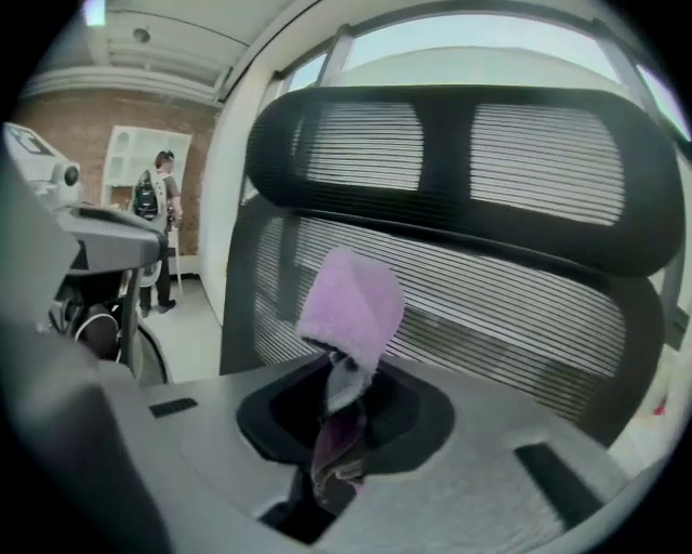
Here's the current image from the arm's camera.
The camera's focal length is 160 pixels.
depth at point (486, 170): 9.6 cm
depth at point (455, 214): 11.6 cm
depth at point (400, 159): 13.9 cm
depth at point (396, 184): 14.1 cm
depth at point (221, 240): 131.2 cm
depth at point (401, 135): 13.6 cm
